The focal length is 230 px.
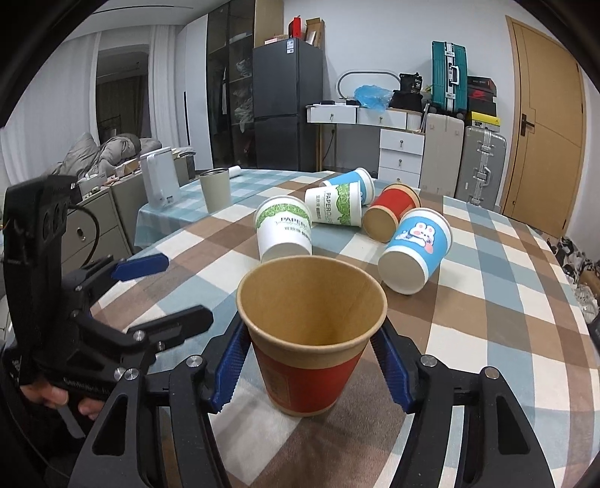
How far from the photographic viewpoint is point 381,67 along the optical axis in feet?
5.74

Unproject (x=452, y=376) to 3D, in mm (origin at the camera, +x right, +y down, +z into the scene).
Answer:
(52, 43, 63)

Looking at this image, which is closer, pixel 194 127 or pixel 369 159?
pixel 369 159

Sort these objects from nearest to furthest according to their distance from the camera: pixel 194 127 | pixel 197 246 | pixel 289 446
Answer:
pixel 289 446
pixel 197 246
pixel 194 127

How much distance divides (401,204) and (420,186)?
180.0 centimetres

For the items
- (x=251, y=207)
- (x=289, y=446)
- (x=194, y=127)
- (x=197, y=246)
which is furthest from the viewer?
(x=194, y=127)

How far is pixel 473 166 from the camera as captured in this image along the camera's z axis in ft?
4.80

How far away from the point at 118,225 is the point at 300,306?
4.056 feet

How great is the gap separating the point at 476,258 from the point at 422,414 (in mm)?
340

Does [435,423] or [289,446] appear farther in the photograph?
[289,446]

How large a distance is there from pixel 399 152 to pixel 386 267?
189.8 centimetres

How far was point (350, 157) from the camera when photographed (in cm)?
239.8

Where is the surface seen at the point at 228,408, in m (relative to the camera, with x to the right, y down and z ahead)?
(-0.059, 0.113, 0.138)

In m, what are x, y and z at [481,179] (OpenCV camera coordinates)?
(1.486, -0.664, 1.465)

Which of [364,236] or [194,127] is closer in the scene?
[364,236]

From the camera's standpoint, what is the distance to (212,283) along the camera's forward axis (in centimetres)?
25.9

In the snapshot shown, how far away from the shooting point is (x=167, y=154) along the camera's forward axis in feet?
2.27

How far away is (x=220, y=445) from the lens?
111 millimetres

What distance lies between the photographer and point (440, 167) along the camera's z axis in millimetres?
1628

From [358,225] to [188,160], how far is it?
63.16 inches

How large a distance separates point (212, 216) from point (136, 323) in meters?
0.27

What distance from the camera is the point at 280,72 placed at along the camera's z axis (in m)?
1.75

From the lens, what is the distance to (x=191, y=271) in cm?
27.7
